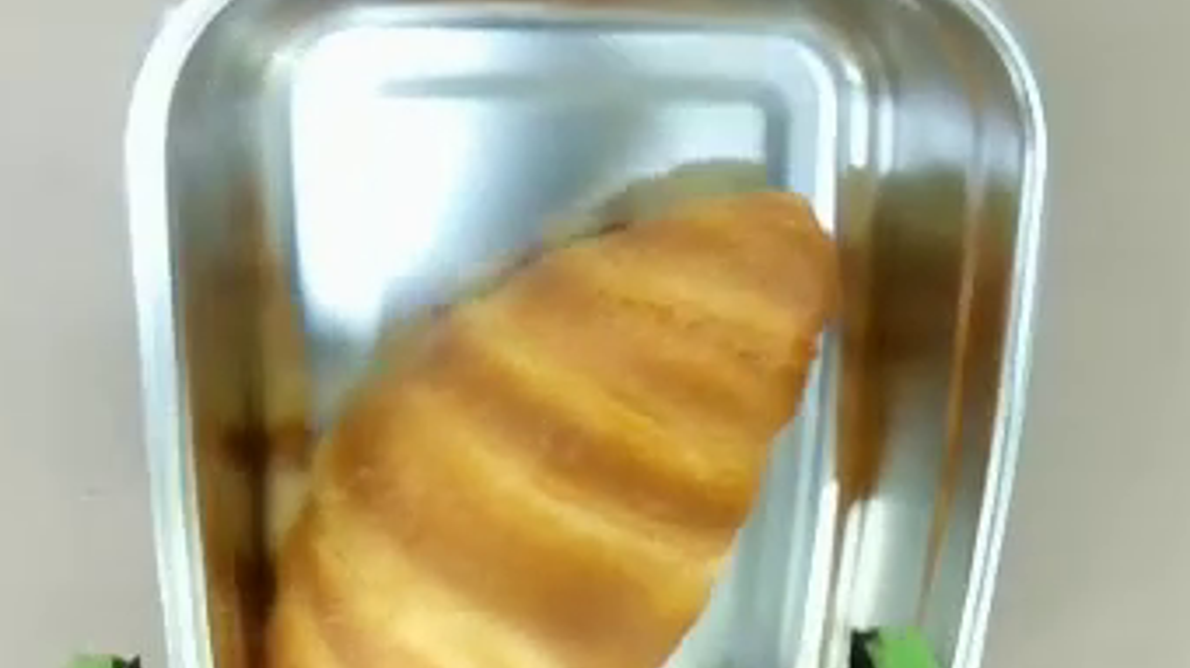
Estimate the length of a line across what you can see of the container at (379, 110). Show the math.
True size ≈ 12.5 cm
Edge pixels: (152, 468), (1013, 446)
Size in the image = √((1013 − 152)² + (468 − 446)²) = 861 px
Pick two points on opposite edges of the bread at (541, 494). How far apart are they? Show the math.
True size ≈ 6.6 cm
Edge pixels: (395, 359), (685, 628)
Size in the image = √((685 − 395)² + (628 − 359)²) = 396 px
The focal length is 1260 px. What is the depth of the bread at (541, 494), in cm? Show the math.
Distance = focal length × true size / size in the image = 1260 × 6.6 / 396 = 21.0 cm
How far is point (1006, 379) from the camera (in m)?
0.17
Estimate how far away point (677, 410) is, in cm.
19.4
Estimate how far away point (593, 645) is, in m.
0.20
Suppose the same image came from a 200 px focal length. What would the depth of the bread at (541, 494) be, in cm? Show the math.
Distance = focal length × true size / size in the image = 200 × 6.6 / 396 = 3.3 cm
